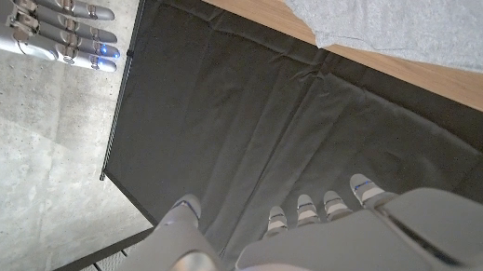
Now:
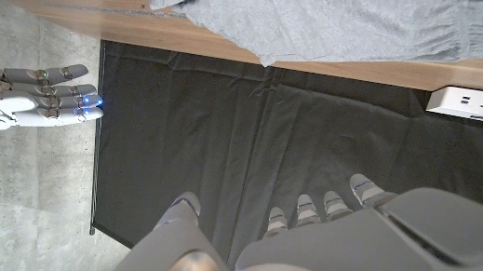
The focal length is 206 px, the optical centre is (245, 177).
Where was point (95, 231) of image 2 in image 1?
[105, 178]
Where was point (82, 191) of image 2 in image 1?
[99, 135]
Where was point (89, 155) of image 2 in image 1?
[113, 102]
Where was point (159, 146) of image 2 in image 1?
[182, 110]
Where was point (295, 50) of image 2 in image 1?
[364, 34]
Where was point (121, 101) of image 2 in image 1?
[153, 51]
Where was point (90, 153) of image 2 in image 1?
[114, 99]
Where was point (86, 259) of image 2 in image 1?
[93, 201]
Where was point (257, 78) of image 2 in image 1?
[305, 60]
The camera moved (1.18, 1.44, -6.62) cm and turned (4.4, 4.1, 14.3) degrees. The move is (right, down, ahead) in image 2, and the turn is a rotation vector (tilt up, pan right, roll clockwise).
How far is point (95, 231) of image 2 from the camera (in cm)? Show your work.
Match in image 1: (105, 178)
Lens distortion: small
With the camera's turn undone = (105, 178) rotated by (-4.4, -4.1, -14.3) degrees = (88, 233)
Disparity in x = 88 - 95 = -7 px, too small to triangulate
Depth ≈ 113.0 cm
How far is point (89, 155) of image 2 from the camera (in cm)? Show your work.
Match in image 1: (113, 102)
Lens distortion: small, but non-square pixels can throw off triangulation
Depth ≈ 108.2 cm
